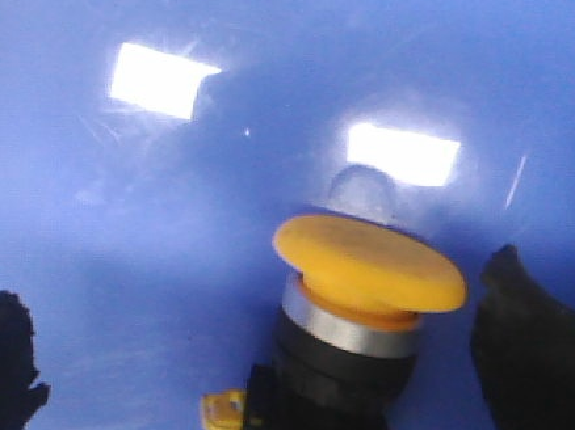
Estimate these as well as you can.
Given the spot at pixel <372, 407> and the spot at pixel <477, 272>, return the one closer to the camera.
[a] the spot at pixel <372, 407>
[b] the spot at pixel <477, 272>
-> [a]
Depth reading at the spot at pixel <21, 88>?
[a] 2.2 cm
[b] 7.8 cm
[c] 4.1 cm
[d] 14.6 cm
-> [d]
Tell me the distance from the viewpoint to the spot at pixel <453, 135>.
[a] 20.9 cm
[b] 14.6 cm
-> [b]
Give me the depth of the spot at pixel <404, 393>.
[a] 7.9 cm
[b] 15.5 cm
-> [b]
Report the depth value at the spot at pixel <85, 243>.
[a] 44.9 cm
[b] 26.1 cm
[c] 15.1 cm
[d] 77.4 cm
-> [c]
